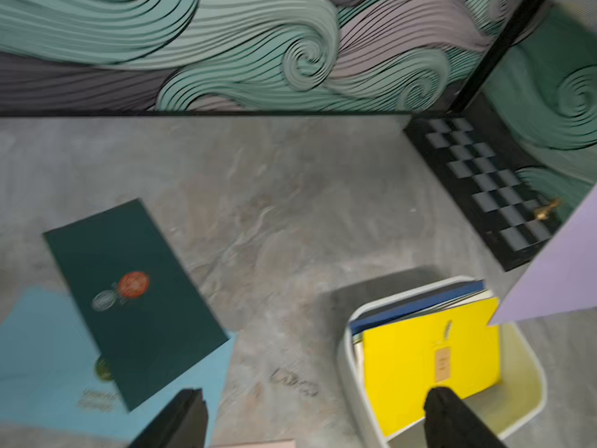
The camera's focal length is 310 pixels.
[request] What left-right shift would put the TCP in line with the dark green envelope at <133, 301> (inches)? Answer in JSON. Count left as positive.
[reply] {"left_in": 8}
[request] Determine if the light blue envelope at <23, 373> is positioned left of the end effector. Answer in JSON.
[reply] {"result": true}
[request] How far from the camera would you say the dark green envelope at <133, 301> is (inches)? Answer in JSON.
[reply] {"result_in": 14}
